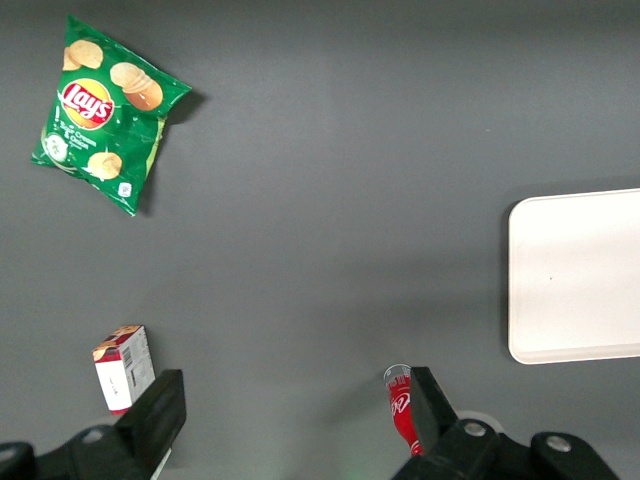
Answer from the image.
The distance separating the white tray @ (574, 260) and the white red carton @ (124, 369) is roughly 27.2 inches.
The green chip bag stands 2.9 inches high.
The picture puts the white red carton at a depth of 21.9 inches.
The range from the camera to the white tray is 23.2 inches.
